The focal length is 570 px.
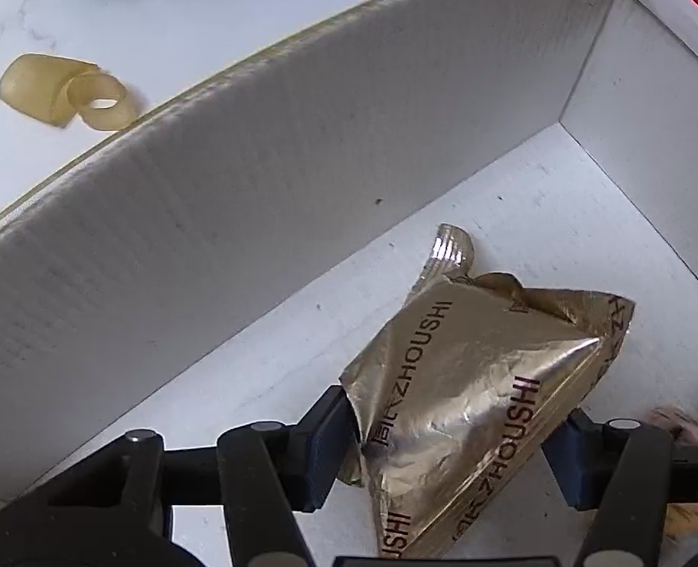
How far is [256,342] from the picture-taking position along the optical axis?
203 millimetres

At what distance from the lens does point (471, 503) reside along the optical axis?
126mm

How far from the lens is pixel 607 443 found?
101 millimetres

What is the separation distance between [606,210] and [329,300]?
0.12 meters

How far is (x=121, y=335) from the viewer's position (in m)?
0.15

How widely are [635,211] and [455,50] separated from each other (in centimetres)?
11.9

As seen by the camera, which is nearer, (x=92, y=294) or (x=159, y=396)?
(x=92, y=294)

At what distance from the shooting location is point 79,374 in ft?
0.51

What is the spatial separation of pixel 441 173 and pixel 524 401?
0.10m

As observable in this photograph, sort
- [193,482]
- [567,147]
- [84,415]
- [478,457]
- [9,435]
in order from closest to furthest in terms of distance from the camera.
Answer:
[193,482], [478,457], [9,435], [84,415], [567,147]

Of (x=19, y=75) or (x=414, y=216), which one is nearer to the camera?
(x=414, y=216)

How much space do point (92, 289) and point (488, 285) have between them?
0.344ft

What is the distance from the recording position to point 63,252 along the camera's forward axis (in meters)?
0.12

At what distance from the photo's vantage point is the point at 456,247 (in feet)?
0.64

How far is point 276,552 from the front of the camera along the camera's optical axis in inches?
2.58

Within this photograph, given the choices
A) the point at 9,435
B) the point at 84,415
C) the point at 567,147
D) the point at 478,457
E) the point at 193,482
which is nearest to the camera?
the point at 193,482

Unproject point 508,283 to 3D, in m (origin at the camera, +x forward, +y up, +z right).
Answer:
(0.151, 0.000, 0.043)

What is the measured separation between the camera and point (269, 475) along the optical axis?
9.0 centimetres

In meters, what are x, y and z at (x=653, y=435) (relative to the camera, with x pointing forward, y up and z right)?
(0.092, -0.029, 0.055)

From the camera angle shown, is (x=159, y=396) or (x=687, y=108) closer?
(x=687, y=108)

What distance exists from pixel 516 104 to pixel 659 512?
0.512 feet

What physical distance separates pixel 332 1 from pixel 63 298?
203 mm

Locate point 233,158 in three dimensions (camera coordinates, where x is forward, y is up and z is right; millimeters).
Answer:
(128, 28, -27)
